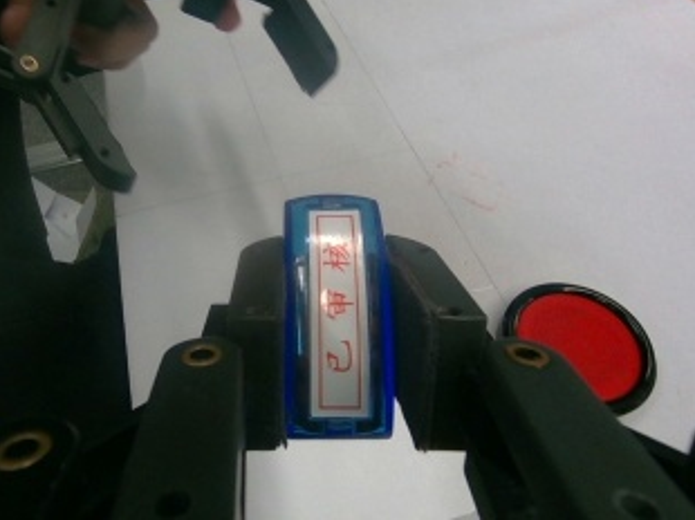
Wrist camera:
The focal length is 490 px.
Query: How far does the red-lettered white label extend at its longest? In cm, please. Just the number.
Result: 4.0
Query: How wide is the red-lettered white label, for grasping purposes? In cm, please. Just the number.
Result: 1.0
